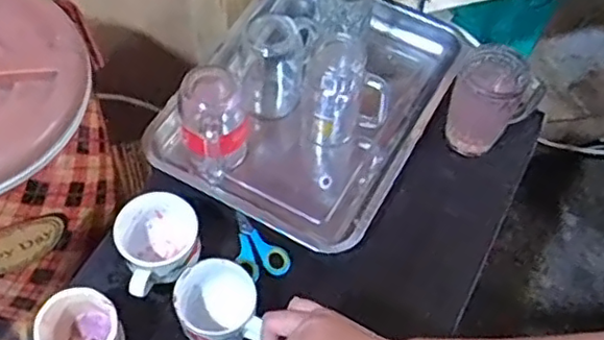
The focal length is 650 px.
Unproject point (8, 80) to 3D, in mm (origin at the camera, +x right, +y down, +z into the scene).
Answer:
(-277, -84, 618)

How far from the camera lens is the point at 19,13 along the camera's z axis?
2.195 feet

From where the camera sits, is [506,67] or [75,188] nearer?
[75,188]

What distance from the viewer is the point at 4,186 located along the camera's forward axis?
58.3cm

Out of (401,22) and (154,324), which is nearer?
(154,324)

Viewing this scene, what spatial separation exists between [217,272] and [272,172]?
198 millimetres

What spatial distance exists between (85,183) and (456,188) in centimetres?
43.9

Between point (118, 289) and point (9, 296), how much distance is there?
0.131 metres

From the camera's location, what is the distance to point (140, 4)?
94.2cm

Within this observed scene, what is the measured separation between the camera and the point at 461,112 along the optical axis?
2.690 ft

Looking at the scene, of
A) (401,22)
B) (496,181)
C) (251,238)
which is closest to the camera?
(251,238)

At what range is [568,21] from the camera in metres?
1.725

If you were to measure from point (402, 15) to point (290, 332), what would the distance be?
21.37 inches

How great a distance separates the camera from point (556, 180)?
172.3 centimetres

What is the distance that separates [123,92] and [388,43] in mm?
403

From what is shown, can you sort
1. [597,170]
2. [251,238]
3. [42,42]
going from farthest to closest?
[597,170] → [251,238] → [42,42]

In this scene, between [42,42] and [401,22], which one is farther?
[401,22]

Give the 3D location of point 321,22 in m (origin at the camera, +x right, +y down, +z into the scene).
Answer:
(0.024, -0.180, 0.821)

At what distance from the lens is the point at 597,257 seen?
158.7 centimetres

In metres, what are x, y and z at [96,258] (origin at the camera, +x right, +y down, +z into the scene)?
(-0.229, 0.098, 0.718)

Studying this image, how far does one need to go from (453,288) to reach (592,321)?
2.595 feet

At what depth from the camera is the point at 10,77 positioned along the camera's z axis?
2.032 feet

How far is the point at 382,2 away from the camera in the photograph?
922 millimetres
